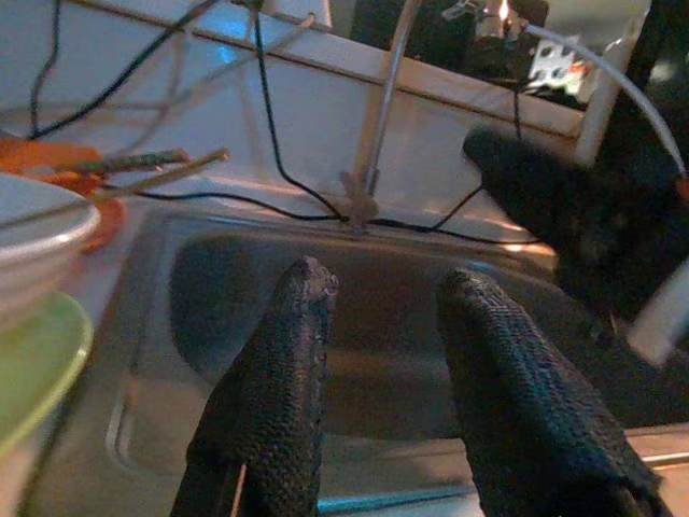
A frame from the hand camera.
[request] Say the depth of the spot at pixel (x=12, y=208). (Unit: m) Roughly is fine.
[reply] 0.20
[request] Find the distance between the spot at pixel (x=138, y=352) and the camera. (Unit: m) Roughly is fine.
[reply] 0.23
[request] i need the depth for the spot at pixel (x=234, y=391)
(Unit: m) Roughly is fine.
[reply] 0.06
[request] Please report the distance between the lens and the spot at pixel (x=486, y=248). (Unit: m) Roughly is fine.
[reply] 0.66
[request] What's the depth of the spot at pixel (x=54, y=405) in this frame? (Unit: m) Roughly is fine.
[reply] 0.17
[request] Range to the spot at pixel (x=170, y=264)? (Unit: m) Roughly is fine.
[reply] 0.38
